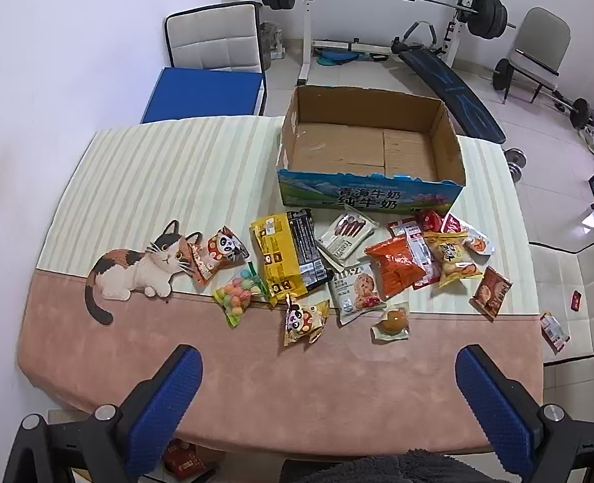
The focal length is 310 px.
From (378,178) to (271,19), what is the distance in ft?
6.757

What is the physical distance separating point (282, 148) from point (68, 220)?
627 mm

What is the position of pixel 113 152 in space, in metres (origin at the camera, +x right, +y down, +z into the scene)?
(-0.548, -0.265, 0.777)

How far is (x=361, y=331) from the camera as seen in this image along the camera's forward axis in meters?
0.529

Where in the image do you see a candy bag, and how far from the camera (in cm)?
(238, 294), 54.4 cm

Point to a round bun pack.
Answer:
[393,322]

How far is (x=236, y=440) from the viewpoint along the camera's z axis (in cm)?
45.6

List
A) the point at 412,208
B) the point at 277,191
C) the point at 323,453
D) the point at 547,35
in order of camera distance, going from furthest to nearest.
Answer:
the point at 547,35 > the point at 277,191 > the point at 412,208 > the point at 323,453

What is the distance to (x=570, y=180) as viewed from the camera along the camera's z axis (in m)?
1.472

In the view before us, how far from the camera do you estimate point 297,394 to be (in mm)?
489

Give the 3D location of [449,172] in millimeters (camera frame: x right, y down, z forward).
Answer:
(303, -142, 557)

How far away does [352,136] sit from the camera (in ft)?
2.257

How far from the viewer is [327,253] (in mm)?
558

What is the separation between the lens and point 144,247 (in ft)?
2.073

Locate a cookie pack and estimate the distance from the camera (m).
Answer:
[355, 289], 0.540 m

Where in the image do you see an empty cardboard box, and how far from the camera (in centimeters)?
(371, 142), 67.7 centimeters

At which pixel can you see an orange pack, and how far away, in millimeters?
(395, 264), 535 millimeters

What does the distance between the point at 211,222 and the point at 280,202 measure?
153 millimetres

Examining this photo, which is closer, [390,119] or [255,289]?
[255,289]

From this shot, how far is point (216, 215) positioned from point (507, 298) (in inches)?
25.24

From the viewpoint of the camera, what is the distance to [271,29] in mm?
1870

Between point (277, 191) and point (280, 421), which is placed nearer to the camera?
point (280, 421)
